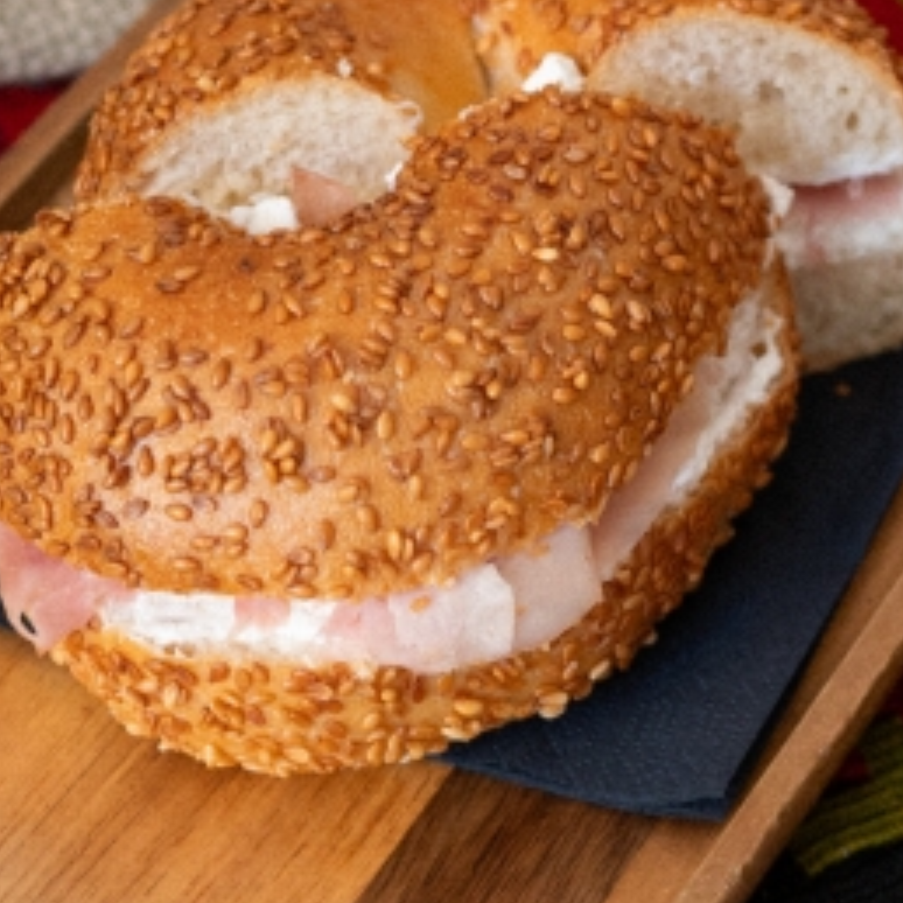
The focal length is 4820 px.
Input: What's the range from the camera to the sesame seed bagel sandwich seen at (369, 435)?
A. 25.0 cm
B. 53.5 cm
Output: B
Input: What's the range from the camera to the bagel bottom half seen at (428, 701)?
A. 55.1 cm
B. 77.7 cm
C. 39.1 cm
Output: A
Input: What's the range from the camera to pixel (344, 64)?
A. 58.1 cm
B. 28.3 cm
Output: A
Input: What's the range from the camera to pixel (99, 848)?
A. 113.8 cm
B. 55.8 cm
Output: B
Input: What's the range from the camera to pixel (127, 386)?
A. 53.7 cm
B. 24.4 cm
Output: A
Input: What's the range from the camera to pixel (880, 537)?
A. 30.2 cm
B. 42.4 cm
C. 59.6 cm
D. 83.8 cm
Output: C
